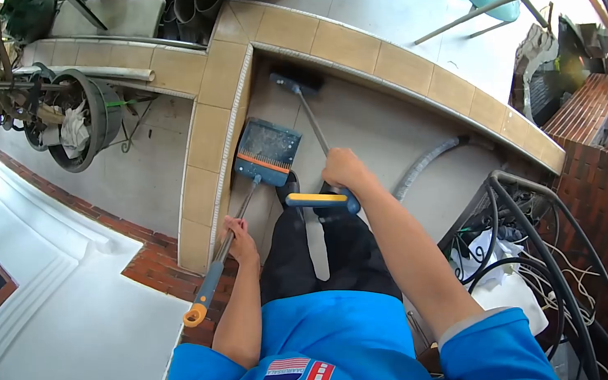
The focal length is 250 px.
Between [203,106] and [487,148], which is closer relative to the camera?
[203,106]

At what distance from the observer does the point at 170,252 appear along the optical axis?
1.168 meters

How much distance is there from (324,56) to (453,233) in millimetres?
807

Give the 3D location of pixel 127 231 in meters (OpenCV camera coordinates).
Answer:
(-0.991, 0.263, 1.165)

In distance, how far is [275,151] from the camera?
1.099 metres

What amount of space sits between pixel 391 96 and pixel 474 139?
57.4 centimetres

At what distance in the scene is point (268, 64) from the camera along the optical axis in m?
0.975

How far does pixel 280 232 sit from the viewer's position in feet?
2.742

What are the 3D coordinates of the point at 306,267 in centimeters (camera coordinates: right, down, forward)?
(0.8, 20.4, 64.6)

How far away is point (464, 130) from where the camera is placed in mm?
988

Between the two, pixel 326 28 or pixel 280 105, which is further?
pixel 280 105

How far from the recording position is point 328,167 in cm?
46.1

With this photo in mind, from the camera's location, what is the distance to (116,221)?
117.4 cm

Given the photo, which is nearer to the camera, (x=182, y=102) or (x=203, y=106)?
(x=203, y=106)

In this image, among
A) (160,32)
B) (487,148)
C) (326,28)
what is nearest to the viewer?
(326,28)

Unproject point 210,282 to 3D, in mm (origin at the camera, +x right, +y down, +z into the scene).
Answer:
(-147, 151, 370)

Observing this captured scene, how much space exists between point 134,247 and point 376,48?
1.430 metres

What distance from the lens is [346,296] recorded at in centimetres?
52.3

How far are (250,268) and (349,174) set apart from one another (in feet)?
0.942

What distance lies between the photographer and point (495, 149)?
1108mm

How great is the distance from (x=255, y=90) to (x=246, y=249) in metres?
0.742

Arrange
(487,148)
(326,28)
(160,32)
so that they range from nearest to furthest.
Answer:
1. (326,28)
2. (160,32)
3. (487,148)

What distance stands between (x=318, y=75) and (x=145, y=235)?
122.6 centimetres
